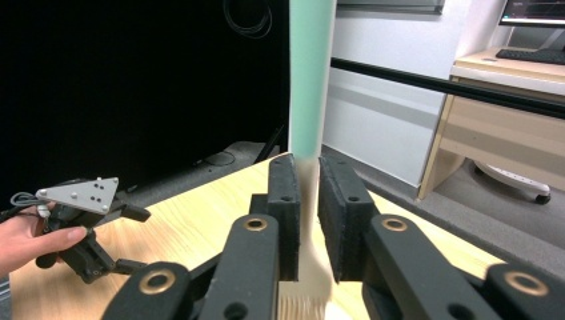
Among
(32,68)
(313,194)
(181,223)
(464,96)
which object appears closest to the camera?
(313,194)

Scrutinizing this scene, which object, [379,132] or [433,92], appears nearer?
[433,92]

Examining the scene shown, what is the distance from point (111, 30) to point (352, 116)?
1296 millimetres

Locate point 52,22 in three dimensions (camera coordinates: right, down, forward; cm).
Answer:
(-83.1, -49.9, 104.2)

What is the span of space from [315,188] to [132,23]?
55.22 inches

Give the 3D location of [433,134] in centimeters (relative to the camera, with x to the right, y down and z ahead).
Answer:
(75.5, -12.8, 143.5)

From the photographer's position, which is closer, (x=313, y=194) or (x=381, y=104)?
(x=313, y=194)

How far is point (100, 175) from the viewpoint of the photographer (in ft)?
4.55

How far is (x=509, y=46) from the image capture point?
1679 mm

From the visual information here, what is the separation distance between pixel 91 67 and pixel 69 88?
4.70 inches

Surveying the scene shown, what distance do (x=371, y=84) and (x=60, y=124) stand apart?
148.7 cm

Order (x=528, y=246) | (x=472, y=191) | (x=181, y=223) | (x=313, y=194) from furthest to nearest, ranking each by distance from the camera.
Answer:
(x=472, y=191) > (x=528, y=246) > (x=181, y=223) > (x=313, y=194)

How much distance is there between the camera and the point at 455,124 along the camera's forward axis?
1373 millimetres

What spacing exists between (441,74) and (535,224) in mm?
926

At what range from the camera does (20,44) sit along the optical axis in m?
1.01

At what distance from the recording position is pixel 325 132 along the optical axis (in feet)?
6.46

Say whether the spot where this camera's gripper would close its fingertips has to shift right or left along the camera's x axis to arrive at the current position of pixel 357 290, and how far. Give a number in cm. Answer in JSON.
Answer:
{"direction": "right", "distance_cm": 10.0}

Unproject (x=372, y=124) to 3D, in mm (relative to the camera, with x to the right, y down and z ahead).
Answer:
(523, -202, 1674)

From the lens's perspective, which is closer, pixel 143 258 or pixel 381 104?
pixel 143 258

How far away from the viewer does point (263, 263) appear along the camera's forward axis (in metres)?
0.06

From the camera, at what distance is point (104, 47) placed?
117.7 cm

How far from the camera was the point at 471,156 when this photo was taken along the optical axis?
53.81 inches

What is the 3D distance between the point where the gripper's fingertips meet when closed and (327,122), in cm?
185.5

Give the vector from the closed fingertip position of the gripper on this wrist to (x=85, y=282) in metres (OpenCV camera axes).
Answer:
(-0.248, 0.143, 0.238)

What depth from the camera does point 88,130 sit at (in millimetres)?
1264

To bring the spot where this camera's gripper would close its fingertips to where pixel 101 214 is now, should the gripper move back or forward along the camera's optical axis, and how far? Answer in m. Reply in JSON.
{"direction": "forward", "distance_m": 0.234}

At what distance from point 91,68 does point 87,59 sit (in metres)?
0.04
